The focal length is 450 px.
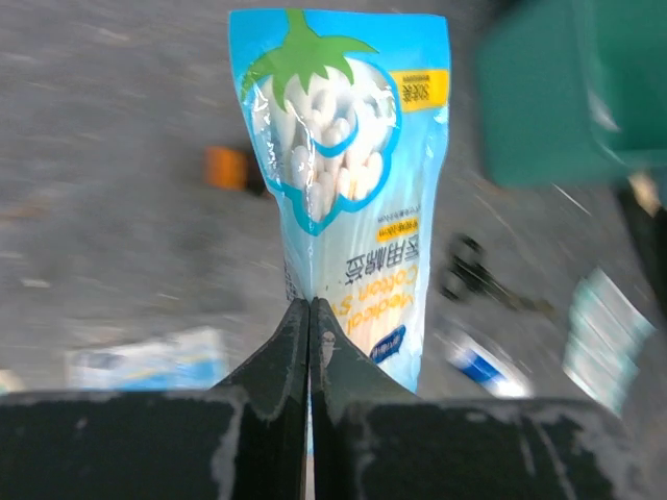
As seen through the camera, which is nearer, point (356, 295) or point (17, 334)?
point (356, 295)

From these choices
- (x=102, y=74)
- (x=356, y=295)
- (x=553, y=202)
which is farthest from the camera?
(x=553, y=202)

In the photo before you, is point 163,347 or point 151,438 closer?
point 151,438

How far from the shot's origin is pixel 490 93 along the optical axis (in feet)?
1.41

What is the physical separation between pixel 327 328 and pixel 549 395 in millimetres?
428

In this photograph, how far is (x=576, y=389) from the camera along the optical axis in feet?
1.55

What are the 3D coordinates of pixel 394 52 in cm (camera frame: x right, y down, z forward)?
(1.9, -6.2, 14.2)

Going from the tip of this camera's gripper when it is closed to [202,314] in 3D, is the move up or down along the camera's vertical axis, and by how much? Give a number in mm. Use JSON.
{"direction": "down", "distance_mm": 29}

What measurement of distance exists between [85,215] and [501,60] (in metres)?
0.37

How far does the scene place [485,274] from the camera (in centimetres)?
43.4

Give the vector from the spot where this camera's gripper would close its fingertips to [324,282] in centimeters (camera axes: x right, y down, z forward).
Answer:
(0.5, -0.8, -0.2)

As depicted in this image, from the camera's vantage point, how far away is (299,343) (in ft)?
0.34

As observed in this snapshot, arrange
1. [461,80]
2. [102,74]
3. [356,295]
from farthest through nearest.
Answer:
[461,80], [102,74], [356,295]

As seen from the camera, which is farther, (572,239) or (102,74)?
(572,239)

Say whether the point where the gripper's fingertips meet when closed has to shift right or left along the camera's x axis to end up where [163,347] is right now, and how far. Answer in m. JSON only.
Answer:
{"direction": "left", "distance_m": 0.112}

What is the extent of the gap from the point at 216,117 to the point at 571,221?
1.254ft

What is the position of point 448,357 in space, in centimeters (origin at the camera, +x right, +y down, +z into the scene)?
(10.4, 9.8, 41.3)

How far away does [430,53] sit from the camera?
152mm

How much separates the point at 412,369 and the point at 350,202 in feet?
0.32

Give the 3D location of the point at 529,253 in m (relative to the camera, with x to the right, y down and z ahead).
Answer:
(0.199, 0.004, 0.464)

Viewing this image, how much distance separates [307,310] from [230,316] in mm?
224

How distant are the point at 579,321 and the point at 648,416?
0.494 feet

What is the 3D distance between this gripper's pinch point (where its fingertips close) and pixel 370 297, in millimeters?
30

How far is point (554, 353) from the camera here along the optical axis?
46.7 centimetres

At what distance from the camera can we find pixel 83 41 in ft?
1.03

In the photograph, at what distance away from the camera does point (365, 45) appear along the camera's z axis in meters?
0.13

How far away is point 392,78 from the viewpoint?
0.469 ft
